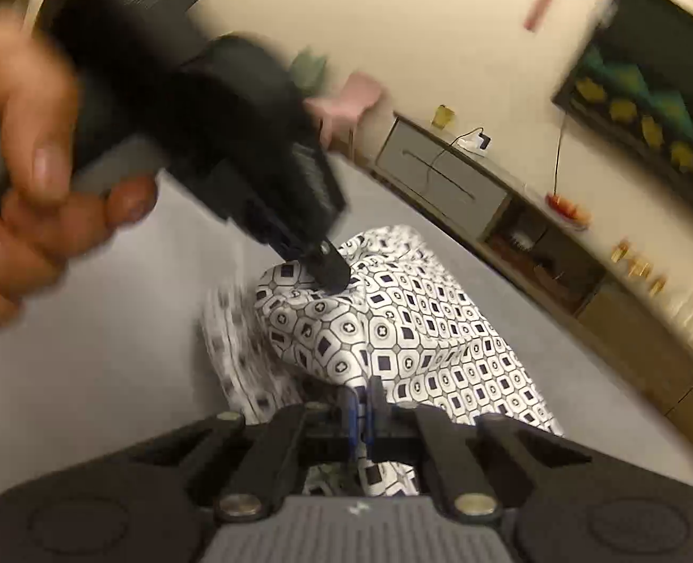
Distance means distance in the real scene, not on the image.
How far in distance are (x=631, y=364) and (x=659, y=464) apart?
116.1 centimetres

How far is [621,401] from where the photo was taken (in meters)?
0.445

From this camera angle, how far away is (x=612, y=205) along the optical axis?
4.930 feet

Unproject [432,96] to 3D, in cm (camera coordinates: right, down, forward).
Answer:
(45.1, -99.7, 193.9)

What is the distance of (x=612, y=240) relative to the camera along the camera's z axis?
5.041ft

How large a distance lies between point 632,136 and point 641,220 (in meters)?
0.386

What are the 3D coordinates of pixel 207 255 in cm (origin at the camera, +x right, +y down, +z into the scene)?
(-12.1, -2.4, 33.3)

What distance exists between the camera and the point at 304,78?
2294mm

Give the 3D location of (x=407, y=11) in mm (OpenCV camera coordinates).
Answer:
(337, -1556, 1878)

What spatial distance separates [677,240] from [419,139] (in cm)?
128.9

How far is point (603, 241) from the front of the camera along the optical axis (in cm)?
156.7

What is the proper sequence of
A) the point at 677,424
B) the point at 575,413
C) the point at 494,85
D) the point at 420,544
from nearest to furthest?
1. the point at 420,544
2. the point at 575,413
3. the point at 677,424
4. the point at 494,85

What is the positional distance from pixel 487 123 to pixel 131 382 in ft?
6.517

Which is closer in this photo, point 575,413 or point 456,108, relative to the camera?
point 575,413

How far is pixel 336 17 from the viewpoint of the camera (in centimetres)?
215.6

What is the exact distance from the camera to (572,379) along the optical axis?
0.427 meters

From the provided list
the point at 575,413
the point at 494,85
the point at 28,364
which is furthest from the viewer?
the point at 494,85

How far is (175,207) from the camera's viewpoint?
367 millimetres

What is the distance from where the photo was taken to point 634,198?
142.6 cm

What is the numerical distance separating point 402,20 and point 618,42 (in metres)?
1.200

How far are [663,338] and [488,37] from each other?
1630mm

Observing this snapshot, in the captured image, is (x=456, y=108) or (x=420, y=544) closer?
(x=420, y=544)
